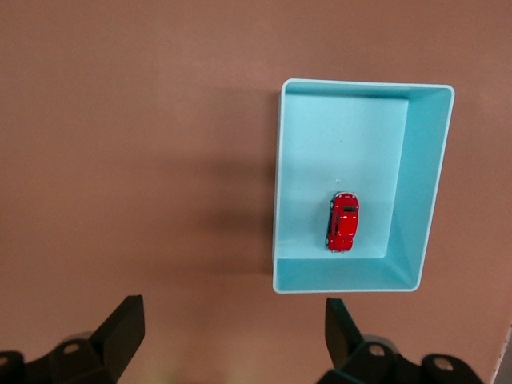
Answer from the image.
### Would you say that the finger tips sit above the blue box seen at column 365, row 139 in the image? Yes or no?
No.

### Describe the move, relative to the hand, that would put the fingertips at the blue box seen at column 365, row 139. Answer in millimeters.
Move the gripper 198 mm to the right, 108 mm up and 379 mm forward.

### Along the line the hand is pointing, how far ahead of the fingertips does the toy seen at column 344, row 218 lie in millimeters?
Approximately 362 mm.

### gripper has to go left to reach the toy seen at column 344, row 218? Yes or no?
no

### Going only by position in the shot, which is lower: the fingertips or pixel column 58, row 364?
In the shot, pixel column 58, row 364 appears lower than the fingertips.

